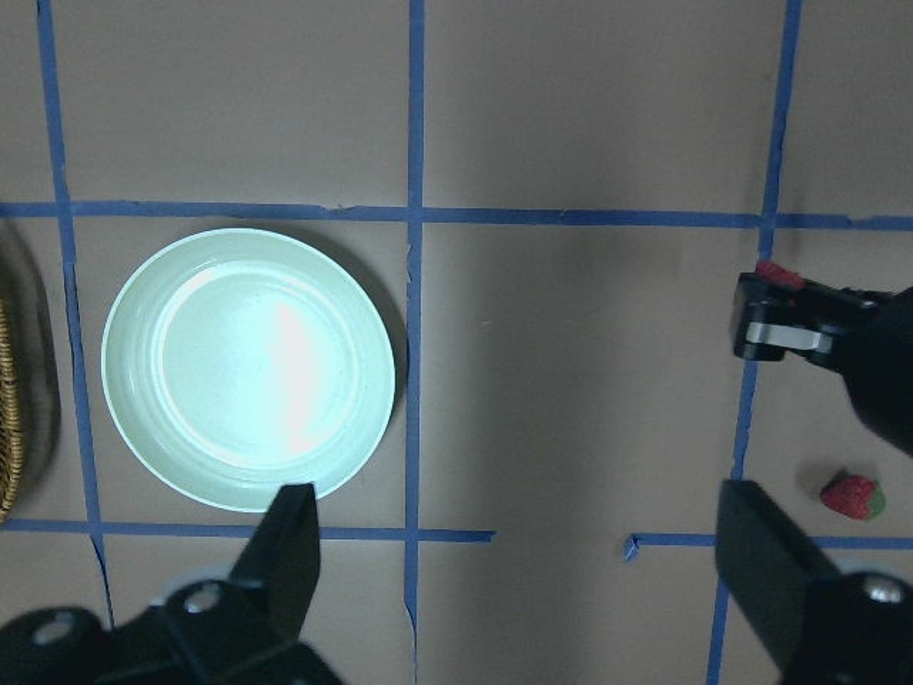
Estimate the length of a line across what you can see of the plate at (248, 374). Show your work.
Real span: about 19.7 cm
Edge pixels: (108, 402), (385, 334)
Span in the image = sqrt((385 - 108)^2 + (402 - 334)^2) = 285 px
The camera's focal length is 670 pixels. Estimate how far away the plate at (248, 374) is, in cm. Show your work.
Distance from the camera = focal length * real span / span in the image = 670 * 19.7 / 285 = 46.3 cm
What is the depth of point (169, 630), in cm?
9.5
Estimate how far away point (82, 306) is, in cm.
46.3
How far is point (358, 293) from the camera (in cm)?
44.5
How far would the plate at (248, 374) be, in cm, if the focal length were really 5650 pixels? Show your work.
Distance from the camera = focal length * real span / span in the image = 5650 * 19.7 / 285 = 390.5 cm
